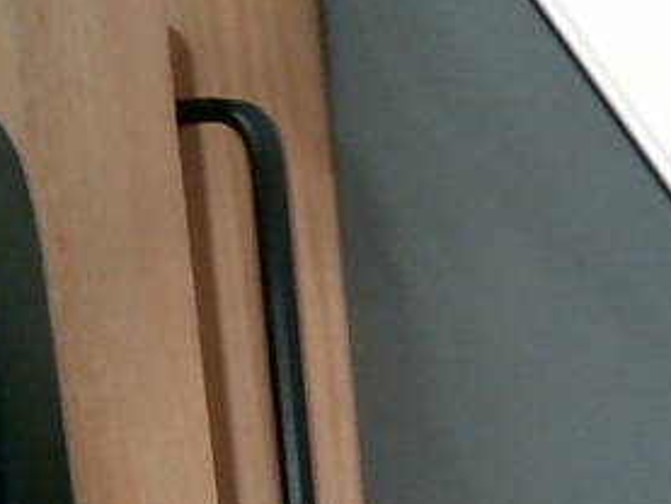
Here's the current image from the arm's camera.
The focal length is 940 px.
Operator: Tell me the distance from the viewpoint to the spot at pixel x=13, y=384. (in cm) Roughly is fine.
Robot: 12 cm
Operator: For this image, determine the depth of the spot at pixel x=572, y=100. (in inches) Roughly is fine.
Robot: 14 in
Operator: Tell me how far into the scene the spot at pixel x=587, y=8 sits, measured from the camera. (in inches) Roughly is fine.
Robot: 14 in
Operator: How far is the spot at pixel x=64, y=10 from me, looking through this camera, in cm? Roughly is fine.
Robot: 20 cm
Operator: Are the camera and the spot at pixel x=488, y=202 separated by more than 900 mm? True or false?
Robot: False
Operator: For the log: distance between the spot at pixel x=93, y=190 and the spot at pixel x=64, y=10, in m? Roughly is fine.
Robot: 0.04 m
